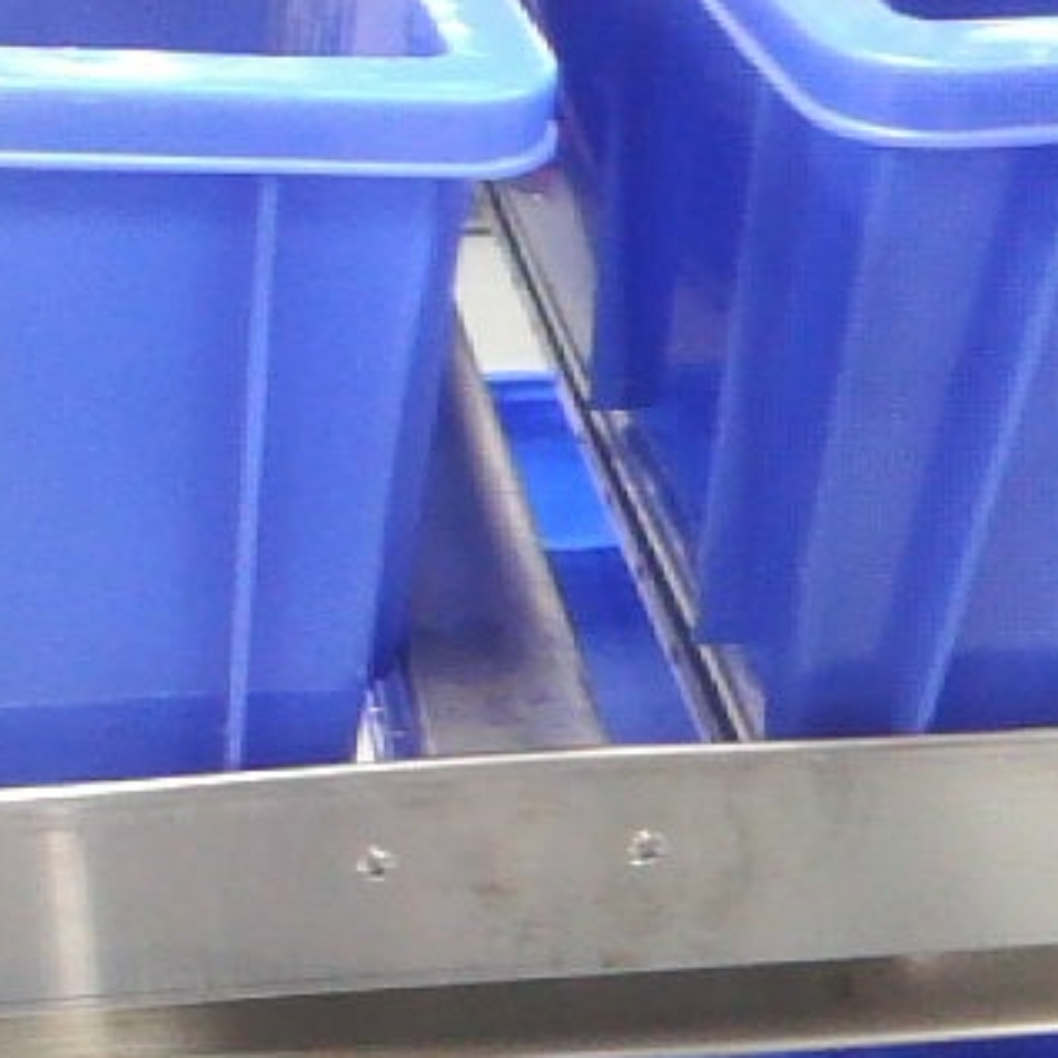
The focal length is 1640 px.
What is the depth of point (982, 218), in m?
0.289
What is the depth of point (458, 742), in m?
0.341
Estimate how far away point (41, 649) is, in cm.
32.6
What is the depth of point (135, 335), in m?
0.291
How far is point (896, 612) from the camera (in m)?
0.338
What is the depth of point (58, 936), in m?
0.349
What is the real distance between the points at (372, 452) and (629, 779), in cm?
9.2
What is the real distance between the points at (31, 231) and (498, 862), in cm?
16.8
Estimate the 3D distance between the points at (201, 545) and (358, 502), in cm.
3.2
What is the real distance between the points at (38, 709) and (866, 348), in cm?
17.6
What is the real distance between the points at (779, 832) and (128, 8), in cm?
37.1
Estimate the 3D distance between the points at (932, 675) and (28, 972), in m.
0.201
